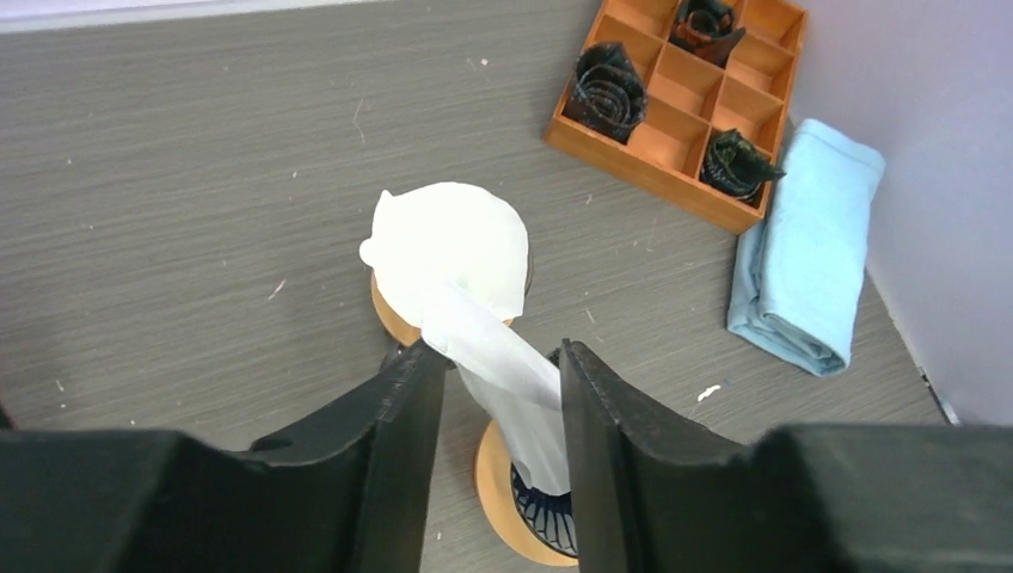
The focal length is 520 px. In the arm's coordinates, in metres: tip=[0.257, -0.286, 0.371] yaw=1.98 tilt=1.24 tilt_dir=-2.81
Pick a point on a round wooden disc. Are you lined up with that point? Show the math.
Round wooden disc: at (493, 488)
Where the gripper would land if lowered straight down: (418, 442)
Offset right in the image ~ 0.043 m
Offset up in the image ~ -0.038 m
Image right, in the arm's axes = (cos(yaw), sin(yaw)) = (cos(1.98), sin(1.98)) = (-0.398, 0.917)
Image up, in the arm's axes = (-sin(yaw), cos(yaw)) = (-0.917, -0.398)
Move = offset right * image right + offset up * image up = 0.043 * (-0.398, 0.917) + (-0.038) * (-0.917, -0.398) = (0.018, 0.055) m
New position = tip + move = (0.257, -0.286) + (0.018, 0.055) = (0.275, -0.231) m
Length of the move = sqrt(0.018**2 + 0.055**2) = 0.058 m
Lined up (within 0.02 m)? 0.058 >= 0.02, so no
